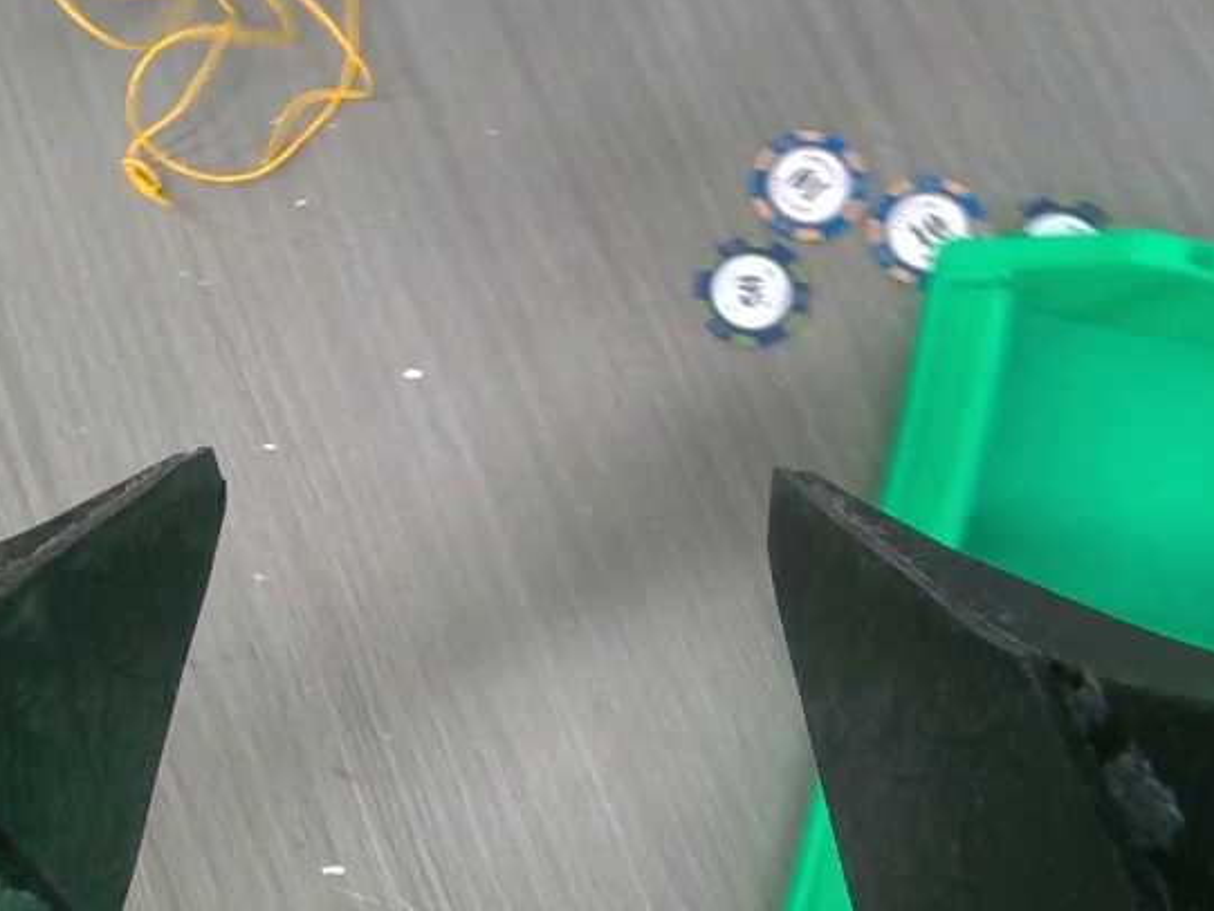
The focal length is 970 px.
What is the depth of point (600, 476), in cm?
35.5
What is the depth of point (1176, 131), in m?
0.336
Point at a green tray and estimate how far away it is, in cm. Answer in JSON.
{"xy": [1172, 449], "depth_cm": 32.7}
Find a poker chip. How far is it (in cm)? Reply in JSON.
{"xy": [808, 171], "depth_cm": 35.1}
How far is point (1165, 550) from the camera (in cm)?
32.5
